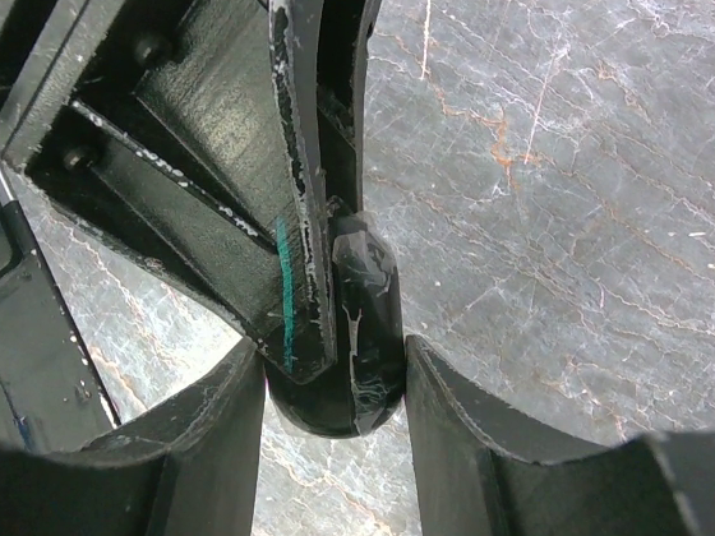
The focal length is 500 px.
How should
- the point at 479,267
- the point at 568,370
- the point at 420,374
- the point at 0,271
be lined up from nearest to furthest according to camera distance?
the point at 420,374 < the point at 568,370 < the point at 479,267 < the point at 0,271

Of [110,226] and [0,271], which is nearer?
[110,226]

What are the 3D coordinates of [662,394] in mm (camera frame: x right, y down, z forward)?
(164, 69, 270)

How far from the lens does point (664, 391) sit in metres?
0.270

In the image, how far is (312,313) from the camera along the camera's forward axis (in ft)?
0.378

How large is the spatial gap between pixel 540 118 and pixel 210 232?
26.7 centimetres

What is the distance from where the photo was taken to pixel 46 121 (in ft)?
0.313

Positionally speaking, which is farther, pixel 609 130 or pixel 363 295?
pixel 609 130

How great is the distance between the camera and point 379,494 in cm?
28.2

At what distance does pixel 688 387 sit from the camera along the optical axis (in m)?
0.269

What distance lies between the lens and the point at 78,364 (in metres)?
0.329

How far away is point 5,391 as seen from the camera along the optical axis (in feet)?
1.091

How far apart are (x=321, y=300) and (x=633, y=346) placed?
233mm

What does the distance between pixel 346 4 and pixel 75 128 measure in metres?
0.064

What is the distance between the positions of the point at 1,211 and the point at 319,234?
366 millimetres

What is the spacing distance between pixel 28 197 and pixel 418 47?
1.006 feet

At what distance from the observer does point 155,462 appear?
0.060 meters

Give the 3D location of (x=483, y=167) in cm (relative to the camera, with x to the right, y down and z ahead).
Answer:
(7.8, -6.2, 31.5)

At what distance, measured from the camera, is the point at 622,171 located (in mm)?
300

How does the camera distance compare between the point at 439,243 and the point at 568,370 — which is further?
the point at 439,243

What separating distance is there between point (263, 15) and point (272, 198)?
1.37 inches

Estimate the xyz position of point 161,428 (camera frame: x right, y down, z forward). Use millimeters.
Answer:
(-32, 27, 81)

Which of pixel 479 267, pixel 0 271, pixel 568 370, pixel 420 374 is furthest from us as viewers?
pixel 0 271
